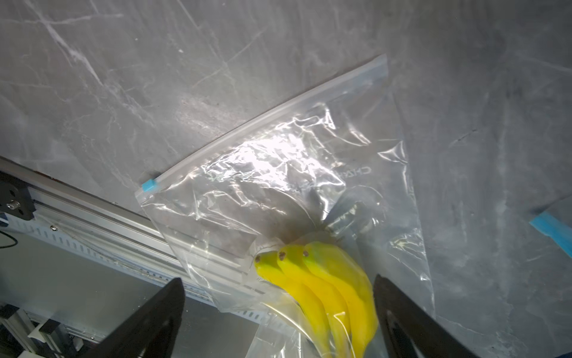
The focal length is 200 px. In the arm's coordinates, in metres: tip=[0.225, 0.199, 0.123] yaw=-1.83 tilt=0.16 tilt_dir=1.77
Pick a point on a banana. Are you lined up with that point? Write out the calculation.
Banana: pixel (330, 264)
Going straight down, the gripper lands at: (299, 168)
Gap right in the image ≈ 0.036 m
Gap up in the image ≈ -0.065 m
Image right, in the arm's axes = (cos(yaw), sin(yaw)) = (cos(-1.83), sin(-1.83)) = (-0.256, -0.967)
Image up, in the arm's axes = (-sin(yaw), cos(yaw)) = (0.967, -0.256)
Move = gap right · image right + gap up · image up = 0.036 · (-0.256, -0.967) + (-0.065) · (0.967, -0.256) = (-0.072, -0.018) m
New position = tip + move = (0.225, 0.199) + (-0.072, -0.018) = (0.153, 0.181) m
Length of the move = √((-0.072)² + (-0.018)²) = 0.074 m
Lined up (within 0.02 m)? 0.074 ≥ 0.02, so no
